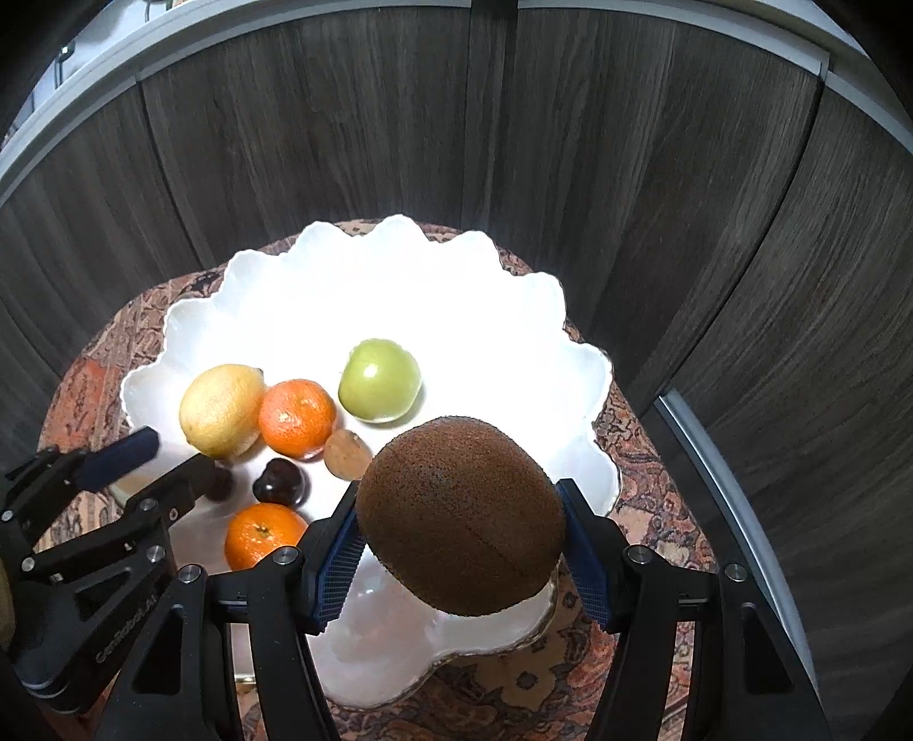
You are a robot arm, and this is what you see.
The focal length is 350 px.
Suppose the photo is turned upside down. Does the small round fruit seen at (x=382, y=377) end up nearer the top than the brown kiwi? No
Moving straight at a fixed speed, which of the brown kiwi or the small round fruit seen at (x=382, y=377) would take the camera more seconds to touch? The small round fruit
